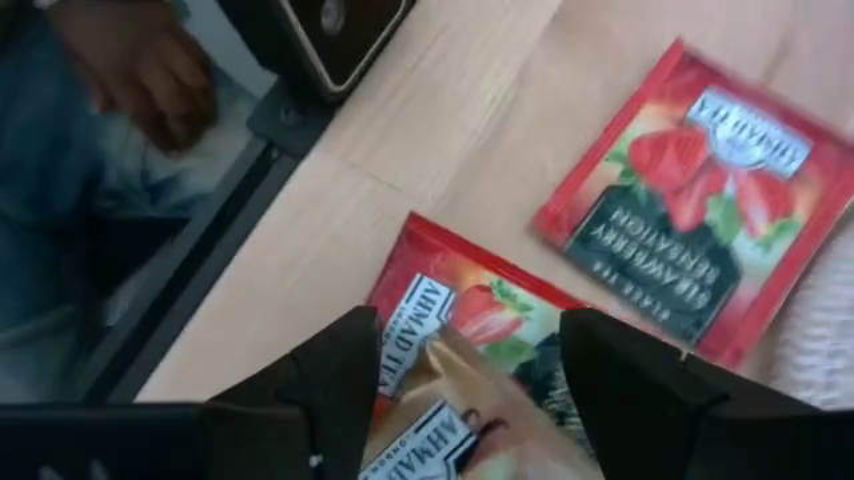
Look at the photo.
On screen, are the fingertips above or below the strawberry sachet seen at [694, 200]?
below
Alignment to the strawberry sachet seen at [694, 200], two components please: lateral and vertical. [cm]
right: 6.2 cm, then up: 2.5 cm
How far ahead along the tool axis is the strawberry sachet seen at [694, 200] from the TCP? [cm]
~1.8 cm
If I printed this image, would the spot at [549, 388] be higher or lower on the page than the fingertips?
lower
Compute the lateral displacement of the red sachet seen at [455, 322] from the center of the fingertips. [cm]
left: 0.4 cm
